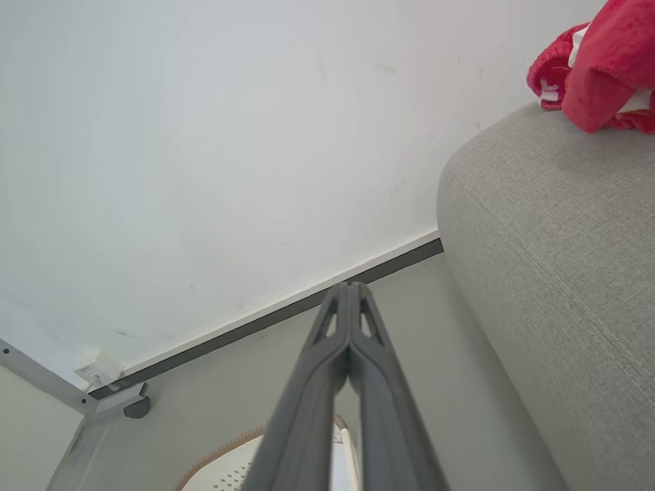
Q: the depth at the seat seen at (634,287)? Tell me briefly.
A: It's about 7.0 inches away.
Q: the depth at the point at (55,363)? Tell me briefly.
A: It's about 38.7 inches away.
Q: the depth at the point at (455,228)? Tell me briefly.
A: It's about 15.5 inches away.
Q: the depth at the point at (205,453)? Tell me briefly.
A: It's about 26.8 inches away.
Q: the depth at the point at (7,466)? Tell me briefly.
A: It's about 26.2 inches away.
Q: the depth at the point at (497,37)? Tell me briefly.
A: It's about 22.6 inches away.
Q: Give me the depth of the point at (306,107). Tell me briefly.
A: The depth is 25.2 inches.
